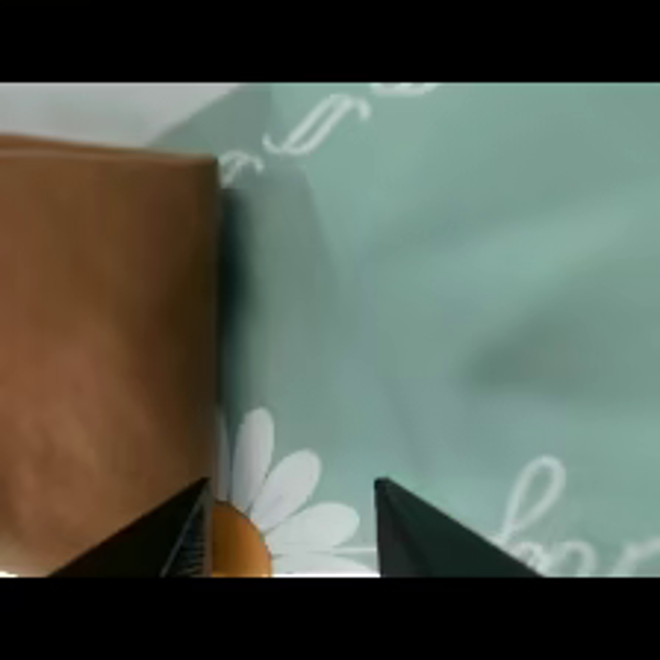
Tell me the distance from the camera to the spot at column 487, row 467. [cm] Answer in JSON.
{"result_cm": 16.8}
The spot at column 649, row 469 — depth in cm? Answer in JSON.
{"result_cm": 14.4}
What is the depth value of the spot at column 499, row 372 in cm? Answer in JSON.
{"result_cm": 15.8}
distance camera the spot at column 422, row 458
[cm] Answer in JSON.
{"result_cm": 17.9}
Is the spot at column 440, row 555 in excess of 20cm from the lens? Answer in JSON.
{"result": false}
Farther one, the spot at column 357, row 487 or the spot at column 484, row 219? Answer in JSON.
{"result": "spot at column 357, row 487"}
